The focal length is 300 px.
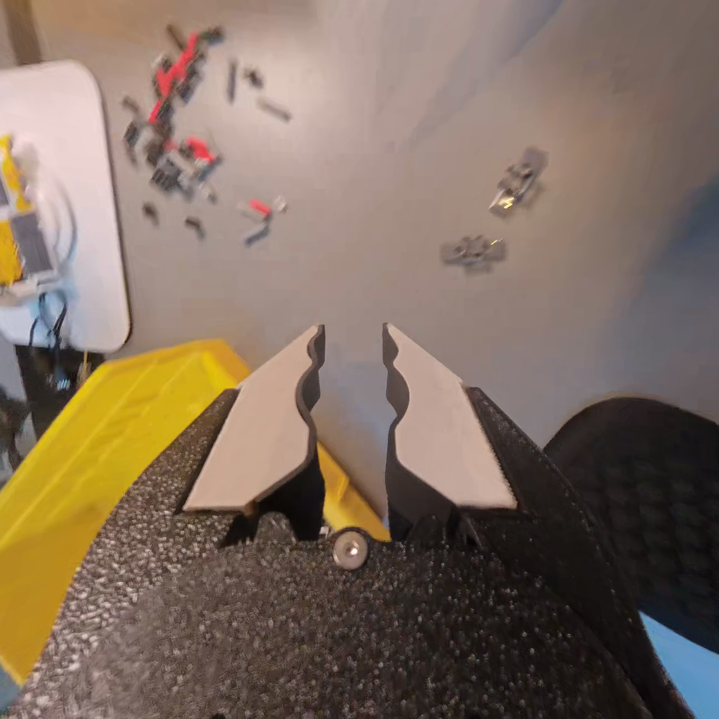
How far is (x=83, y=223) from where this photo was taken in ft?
0.837

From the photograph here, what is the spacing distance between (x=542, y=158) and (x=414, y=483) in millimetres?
205

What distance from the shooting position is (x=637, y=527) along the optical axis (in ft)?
0.610

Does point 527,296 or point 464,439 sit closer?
point 464,439

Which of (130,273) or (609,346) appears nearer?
(609,346)

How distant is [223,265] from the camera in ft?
0.783

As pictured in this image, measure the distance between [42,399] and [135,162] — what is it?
0.263 meters

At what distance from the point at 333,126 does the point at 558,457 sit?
0.859 ft

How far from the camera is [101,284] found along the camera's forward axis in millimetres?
264

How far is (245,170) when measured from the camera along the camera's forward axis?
0.719ft

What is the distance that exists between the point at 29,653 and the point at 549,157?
52.2 cm

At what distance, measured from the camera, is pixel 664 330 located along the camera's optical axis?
179mm

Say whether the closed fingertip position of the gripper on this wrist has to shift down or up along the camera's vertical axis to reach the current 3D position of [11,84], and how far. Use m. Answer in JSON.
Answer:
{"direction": "up", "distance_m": 0.208}

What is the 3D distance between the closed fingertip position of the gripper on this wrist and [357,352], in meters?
0.076

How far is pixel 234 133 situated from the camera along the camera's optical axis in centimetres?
21.6

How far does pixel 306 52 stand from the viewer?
0.195 meters

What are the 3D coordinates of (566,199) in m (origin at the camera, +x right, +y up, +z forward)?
(0.122, 0.095, 0.178)

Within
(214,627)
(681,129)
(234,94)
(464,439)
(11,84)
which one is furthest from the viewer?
(11,84)

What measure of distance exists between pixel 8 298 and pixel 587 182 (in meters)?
0.443

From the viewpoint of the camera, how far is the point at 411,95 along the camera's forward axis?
18.6 cm

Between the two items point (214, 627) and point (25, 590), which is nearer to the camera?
point (214, 627)

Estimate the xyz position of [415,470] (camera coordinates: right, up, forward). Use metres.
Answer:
(0.013, -0.026, 0.070)

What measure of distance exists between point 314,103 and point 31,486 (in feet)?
1.044

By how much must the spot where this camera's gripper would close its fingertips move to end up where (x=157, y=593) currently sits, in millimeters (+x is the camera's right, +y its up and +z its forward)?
(-32, -51, -105)

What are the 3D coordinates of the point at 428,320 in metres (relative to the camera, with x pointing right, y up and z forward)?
(0.048, 0.027, 0.211)

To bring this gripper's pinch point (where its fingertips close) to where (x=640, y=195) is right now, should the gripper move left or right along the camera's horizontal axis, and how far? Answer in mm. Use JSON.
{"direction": "right", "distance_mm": 158}

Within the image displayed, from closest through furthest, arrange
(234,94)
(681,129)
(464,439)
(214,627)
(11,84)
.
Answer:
(214,627)
(464,439)
(681,129)
(234,94)
(11,84)
